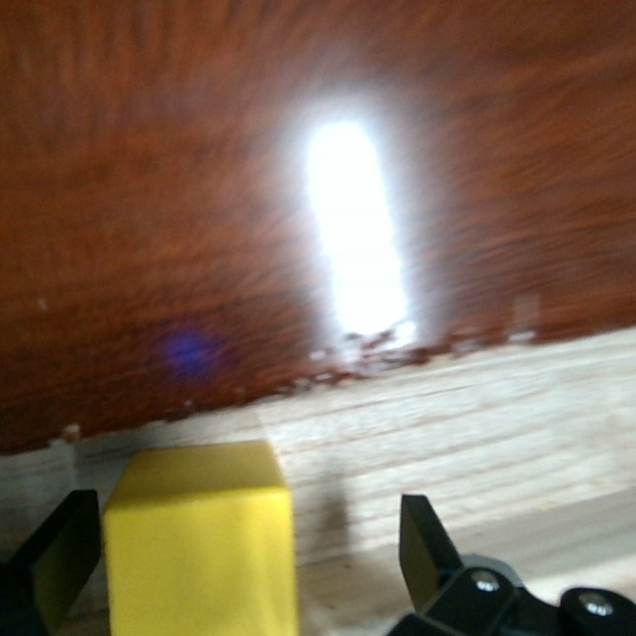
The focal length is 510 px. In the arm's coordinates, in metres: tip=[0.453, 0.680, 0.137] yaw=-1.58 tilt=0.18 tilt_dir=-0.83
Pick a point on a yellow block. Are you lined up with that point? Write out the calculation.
Yellow block: at (198, 529)
Where the gripper would land: (254, 506)
Gap right in the picture ≈ -0.017 m
Gap up in the picture ≈ 0.005 m (measured in the arm's xy plane; from this camera angle, the point appears below the landing spot)
Picture right, in the arm's axes = (cos(yaw), sin(yaw)) = (cos(-1.58), sin(-1.58)) = (-0.009, -1.000)
Picture up, in the arm's axes = (-sin(yaw), cos(yaw)) = (1.000, -0.009)
Move = gap right × picture right + gap up × picture up = -0.017 × (-0.009, -1.000) + 0.005 × (1.000, -0.009) = (0.005, 0.017) m
Goal = tip + move = (0.453, 0.680) + (0.005, 0.017) = (0.458, 0.697) m
Distance to move = √(0.005² + 0.017²) = 0.018 m
Lined up (within 0.02 m)? 0.018 < 0.02, so yes
